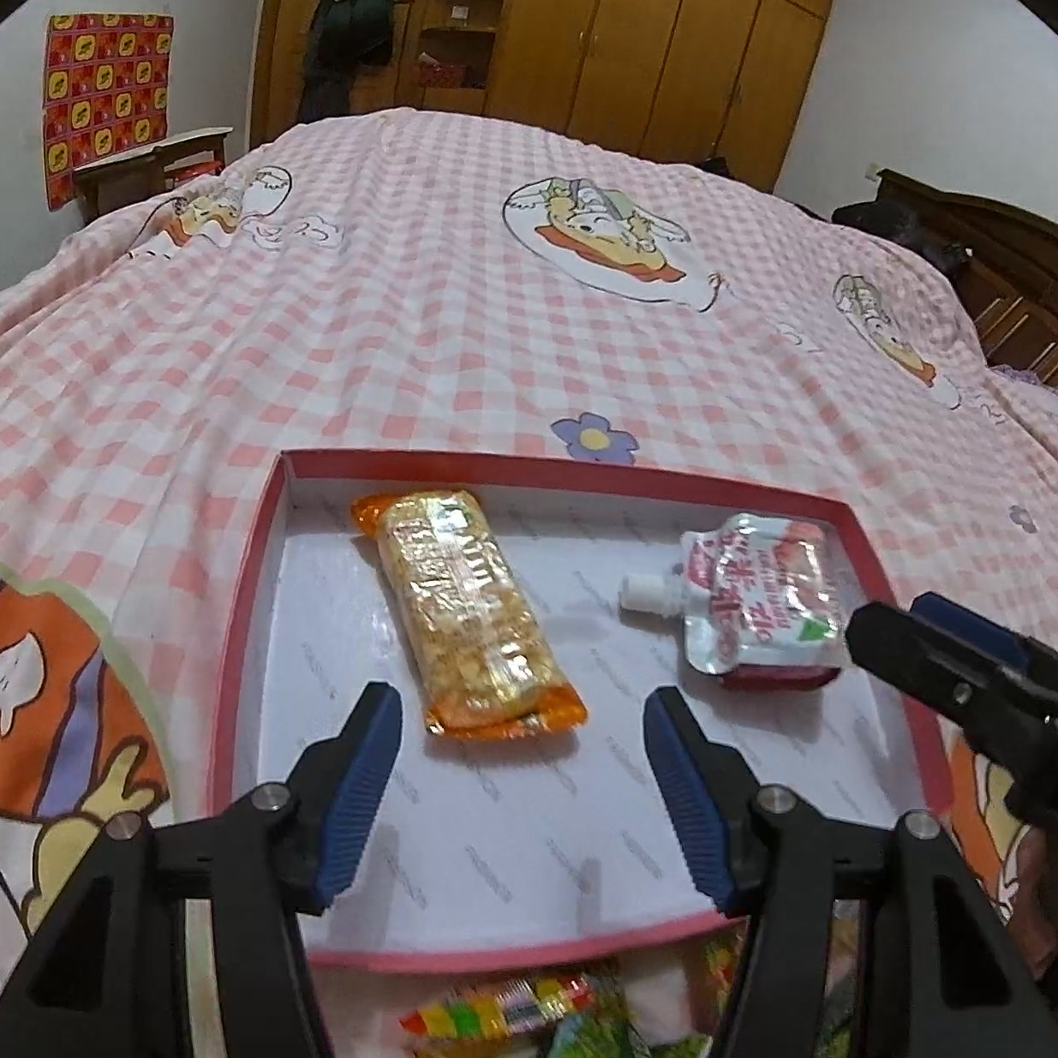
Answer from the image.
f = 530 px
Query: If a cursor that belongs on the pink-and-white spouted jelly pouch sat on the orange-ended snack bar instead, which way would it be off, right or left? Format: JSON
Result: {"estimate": "left"}
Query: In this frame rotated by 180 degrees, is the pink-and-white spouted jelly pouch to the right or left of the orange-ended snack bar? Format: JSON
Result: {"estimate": "left"}
